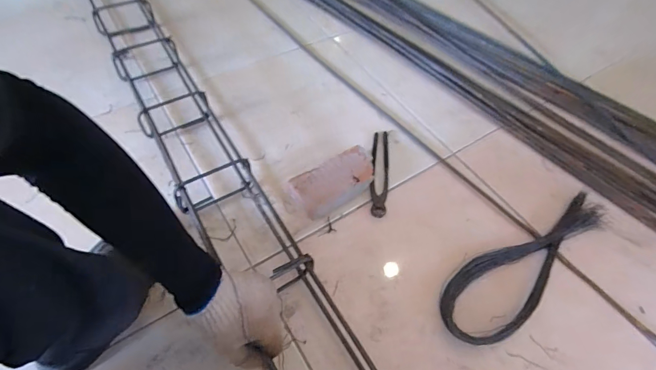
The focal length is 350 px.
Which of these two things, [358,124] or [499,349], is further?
[358,124]

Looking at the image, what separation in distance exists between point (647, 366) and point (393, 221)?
1.507ft

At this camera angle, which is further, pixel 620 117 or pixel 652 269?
pixel 620 117

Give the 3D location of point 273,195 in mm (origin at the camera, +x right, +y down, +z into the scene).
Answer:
(-109, 20, 708)

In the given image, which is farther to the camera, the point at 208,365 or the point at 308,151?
the point at 308,151

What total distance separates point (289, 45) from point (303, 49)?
41 mm

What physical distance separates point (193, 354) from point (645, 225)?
88.1cm

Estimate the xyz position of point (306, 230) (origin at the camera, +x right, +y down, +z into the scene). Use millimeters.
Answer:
(-40, 87, 674)

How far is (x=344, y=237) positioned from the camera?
666 mm

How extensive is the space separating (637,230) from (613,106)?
0.329 meters

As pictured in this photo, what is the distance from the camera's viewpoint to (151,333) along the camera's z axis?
547 millimetres

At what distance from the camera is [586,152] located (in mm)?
815

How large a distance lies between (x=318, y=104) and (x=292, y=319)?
1.655 feet

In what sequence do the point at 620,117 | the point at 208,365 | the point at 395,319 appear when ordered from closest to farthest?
the point at 208,365
the point at 395,319
the point at 620,117

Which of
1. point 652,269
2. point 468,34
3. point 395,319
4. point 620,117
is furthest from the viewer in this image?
point 468,34

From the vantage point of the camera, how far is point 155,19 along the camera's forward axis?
3.136 feet

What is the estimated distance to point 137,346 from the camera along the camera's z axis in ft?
1.764

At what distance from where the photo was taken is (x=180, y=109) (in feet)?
2.573

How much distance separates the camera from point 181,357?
537mm

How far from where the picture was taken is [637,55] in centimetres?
93.1

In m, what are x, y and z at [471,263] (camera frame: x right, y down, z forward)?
(0.258, 0.142, 0.638)

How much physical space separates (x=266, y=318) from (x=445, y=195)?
45.3 centimetres

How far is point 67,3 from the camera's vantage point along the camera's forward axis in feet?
3.579
